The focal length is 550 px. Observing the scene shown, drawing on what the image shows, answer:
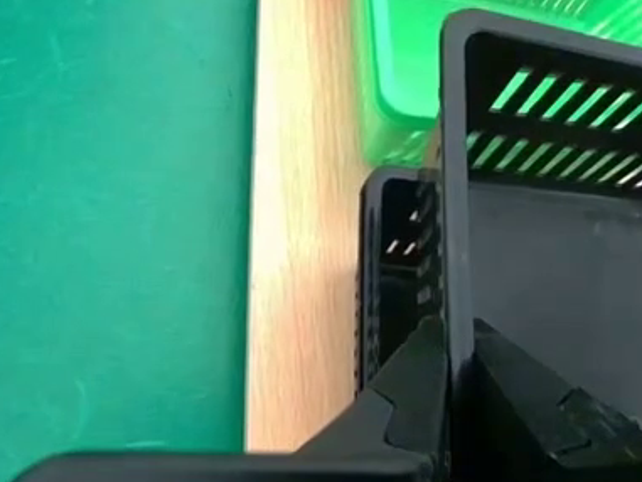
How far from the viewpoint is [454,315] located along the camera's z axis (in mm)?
87

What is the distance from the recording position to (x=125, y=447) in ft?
0.714

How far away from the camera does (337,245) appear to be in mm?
211

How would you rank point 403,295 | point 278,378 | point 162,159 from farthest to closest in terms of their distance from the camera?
point 162,159 → point 278,378 → point 403,295

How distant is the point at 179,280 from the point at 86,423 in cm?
6.4

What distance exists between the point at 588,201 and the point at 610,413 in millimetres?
113

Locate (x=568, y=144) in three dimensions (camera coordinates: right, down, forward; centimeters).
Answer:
(6.6, -2.6, 13.9)

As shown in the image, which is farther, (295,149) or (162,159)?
(162,159)

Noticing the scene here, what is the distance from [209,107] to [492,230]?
0.166 m

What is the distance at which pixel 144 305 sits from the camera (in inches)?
9.23

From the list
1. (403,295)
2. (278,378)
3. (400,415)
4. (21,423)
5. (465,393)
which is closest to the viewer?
(400,415)

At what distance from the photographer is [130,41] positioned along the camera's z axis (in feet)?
0.882

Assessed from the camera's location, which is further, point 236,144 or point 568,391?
point 236,144

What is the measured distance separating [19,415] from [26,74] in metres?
0.142

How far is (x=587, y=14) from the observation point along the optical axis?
0.861 feet

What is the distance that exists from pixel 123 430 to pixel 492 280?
15.5 centimetres

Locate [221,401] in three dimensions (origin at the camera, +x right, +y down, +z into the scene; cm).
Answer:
(-4.0, 6.6, 23.0)

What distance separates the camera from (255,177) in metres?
0.213

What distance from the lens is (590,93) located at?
0.395 ft

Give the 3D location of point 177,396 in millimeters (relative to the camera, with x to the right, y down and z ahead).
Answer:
(-56, 62, 227)

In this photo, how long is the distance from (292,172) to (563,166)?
105mm

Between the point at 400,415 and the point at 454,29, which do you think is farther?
the point at 454,29

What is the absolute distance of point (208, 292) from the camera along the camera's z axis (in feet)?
0.793
